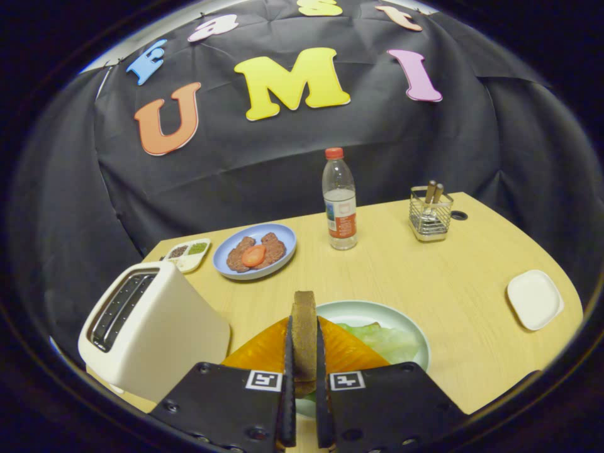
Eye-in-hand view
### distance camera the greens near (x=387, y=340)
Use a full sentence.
The greens near (x=387, y=340) is at a depth of 19.2 centimeters.

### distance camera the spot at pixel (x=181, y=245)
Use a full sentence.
The spot at pixel (x=181, y=245) is at a depth of 58.2 centimeters.

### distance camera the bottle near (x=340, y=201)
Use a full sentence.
The bottle near (x=340, y=201) is at a depth of 37.5 centimeters.

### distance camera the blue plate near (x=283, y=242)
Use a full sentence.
The blue plate near (x=283, y=242) is at a depth of 49.9 centimeters.

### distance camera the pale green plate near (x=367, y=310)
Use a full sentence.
The pale green plate near (x=367, y=310) is at a depth of 25.5 centimeters.

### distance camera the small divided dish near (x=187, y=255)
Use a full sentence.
The small divided dish near (x=187, y=255) is at a depth of 51.6 centimeters.

